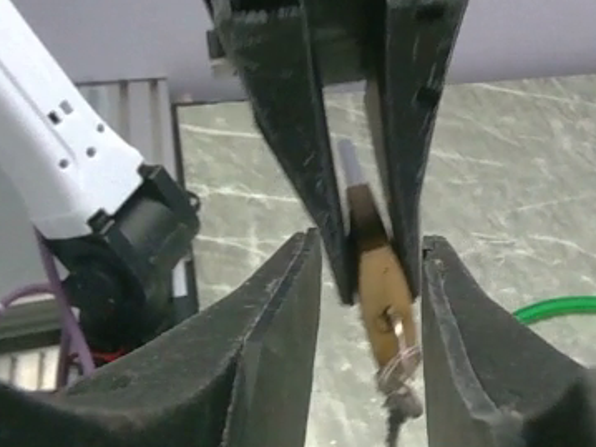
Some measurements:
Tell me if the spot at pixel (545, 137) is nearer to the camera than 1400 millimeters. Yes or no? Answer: Yes
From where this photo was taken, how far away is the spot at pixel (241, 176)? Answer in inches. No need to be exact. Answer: The depth is 28 inches.
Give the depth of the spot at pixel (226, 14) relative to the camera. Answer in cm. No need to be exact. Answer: It's about 18 centimeters away.
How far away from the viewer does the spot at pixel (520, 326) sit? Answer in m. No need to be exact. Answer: Estimated at 0.09 meters.
